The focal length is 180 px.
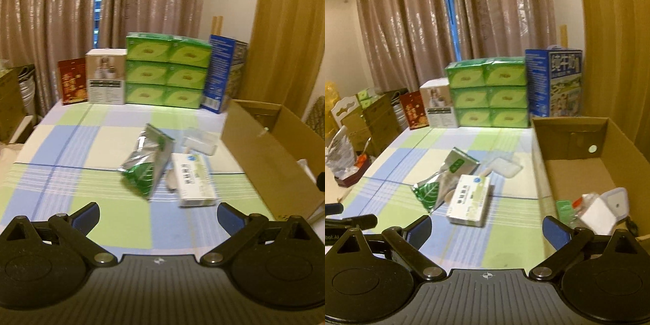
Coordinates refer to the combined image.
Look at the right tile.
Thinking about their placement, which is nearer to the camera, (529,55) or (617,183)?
(617,183)

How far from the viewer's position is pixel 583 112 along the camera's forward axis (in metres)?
0.680

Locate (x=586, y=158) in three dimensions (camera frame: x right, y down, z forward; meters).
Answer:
(0.277, -0.015, 0.477)

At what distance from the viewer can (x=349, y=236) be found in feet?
0.211

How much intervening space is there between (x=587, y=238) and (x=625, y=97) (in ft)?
2.569

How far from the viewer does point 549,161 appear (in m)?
0.488

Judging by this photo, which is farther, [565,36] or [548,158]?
[565,36]

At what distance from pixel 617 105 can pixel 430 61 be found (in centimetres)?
148.7

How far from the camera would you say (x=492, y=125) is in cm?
67.3

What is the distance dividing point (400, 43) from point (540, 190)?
1.743m

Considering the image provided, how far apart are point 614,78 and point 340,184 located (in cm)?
159.5

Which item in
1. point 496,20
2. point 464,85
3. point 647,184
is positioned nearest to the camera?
point 647,184

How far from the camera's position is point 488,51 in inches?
51.95

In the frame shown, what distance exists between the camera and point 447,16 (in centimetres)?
112.6

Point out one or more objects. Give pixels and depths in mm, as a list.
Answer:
- white container (600, 212): 246 mm
- cardboard box (643, 160): 265 mm
- blue milk carton (554, 84): 520 mm

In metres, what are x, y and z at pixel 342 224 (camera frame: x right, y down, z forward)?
(-0.144, 0.059, 0.136)

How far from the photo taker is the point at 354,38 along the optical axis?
1319mm

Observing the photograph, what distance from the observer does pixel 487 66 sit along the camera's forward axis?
1.740ft
